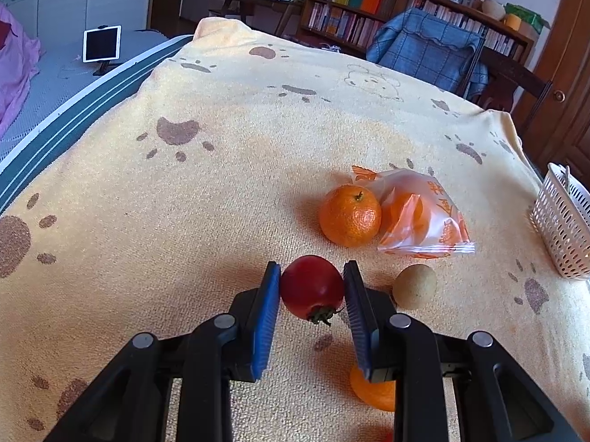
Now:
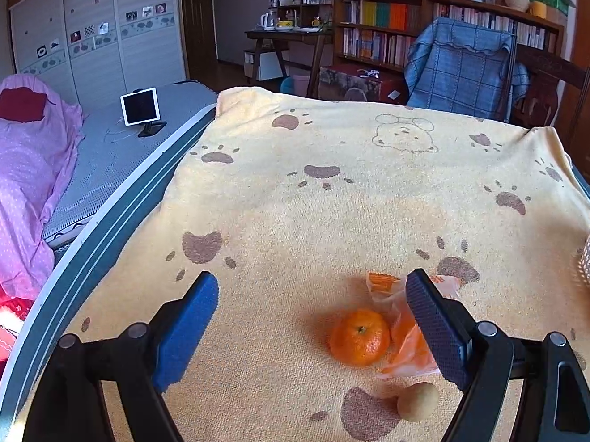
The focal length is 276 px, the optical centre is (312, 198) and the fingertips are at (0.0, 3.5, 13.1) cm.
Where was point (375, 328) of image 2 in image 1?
[371, 199]
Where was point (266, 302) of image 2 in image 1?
[246, 182]
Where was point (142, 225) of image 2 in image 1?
[115, 109]
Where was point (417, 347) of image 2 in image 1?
[413, 219]
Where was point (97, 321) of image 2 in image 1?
[48, 196]
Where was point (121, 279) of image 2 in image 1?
[85, 153]
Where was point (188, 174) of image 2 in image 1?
[166, 73]
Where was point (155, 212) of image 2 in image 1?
[130, 99]
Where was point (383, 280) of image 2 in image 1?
[366, 173]
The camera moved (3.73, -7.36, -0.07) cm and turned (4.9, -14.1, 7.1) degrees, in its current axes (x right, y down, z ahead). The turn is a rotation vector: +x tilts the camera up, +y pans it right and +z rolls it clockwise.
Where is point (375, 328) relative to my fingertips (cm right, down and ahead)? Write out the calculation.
Match in image 1: (371, 199)
Lens distortion: too large to triangulate
Depth by eye: about 15.5 cm
Right of the camera: about 4.0 cm
Down from the camera: about 8.1 cm
Offset = (right, down, depth) - fingertips = (4.0, 8.1, 15.5) - (0.0, 3.5, 13.1) = (4.0, 4.6, 2.4) cm
Would the fingertips close on that exact spot? no
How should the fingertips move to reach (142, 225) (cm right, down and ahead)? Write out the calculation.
Match in image 1: (115, 109)
Lens distortion: too large to triangulate
Depth by eye: about 24.6 cm
Right of the camera: about -17.5 cm
Down from the camera: about 2.8 cm
Offset = (right, down, depth) - fingertips = (-17.5, 2.8, 24.6) - (0.0, 3.5, 13.1) = (-17.5, -0.7, 11.5) cm
Would the fingertips close on that exact spot? no
